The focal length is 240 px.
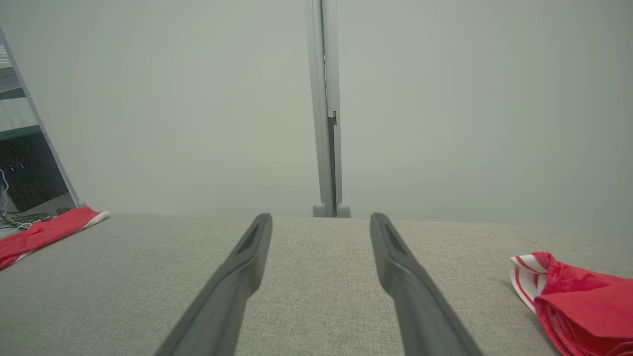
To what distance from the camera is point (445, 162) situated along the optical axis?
60.9 cm

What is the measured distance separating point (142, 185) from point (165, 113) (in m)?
0.286

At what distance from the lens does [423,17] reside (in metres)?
0.502

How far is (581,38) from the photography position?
452mm

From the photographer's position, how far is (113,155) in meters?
0.807

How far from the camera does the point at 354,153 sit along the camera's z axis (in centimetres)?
65.1

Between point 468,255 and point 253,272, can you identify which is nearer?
point 253,272

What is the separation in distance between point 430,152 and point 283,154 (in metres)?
0.386

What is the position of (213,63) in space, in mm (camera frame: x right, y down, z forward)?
(-265, -349, 625)

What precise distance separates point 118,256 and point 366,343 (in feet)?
1.116

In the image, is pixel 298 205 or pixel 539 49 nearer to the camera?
pixel 539 49

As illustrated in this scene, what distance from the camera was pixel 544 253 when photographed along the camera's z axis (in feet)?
0.670

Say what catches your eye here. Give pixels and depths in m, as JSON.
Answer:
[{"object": "folded garment", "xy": [578, 297], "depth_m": 0.173}]

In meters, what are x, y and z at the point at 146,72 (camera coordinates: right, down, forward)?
(-0.472, -0.350, 0.667)

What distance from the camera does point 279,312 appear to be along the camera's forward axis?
0.222 meters

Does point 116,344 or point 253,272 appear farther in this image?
point 116,344

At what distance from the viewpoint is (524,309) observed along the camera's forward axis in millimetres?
213

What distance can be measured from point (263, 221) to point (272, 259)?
0.698ft
